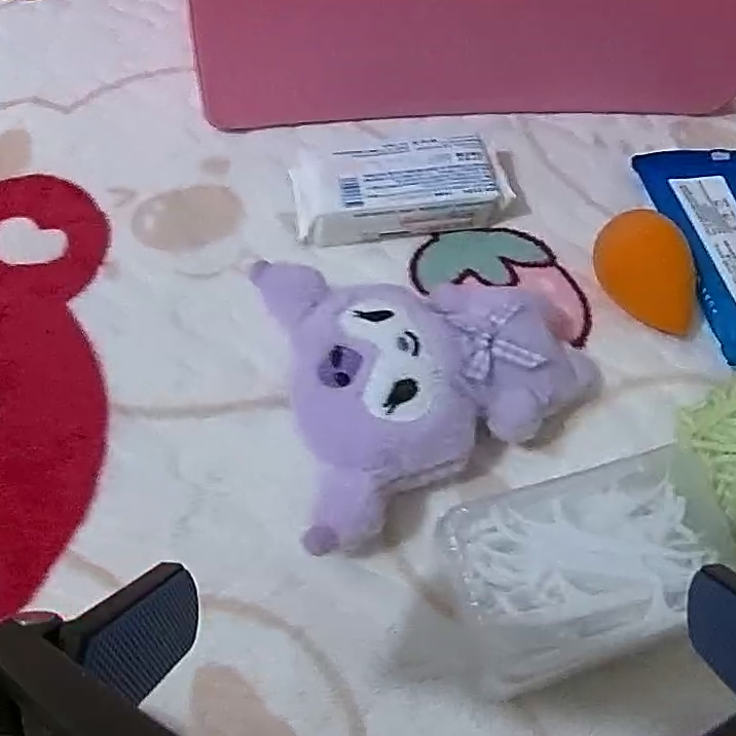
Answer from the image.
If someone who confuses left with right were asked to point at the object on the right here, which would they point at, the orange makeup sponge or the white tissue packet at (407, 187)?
The white tissue packet
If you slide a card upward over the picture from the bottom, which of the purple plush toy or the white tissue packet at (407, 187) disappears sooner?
The purple plush toy
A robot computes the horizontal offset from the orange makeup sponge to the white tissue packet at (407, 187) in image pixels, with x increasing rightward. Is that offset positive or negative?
Negative
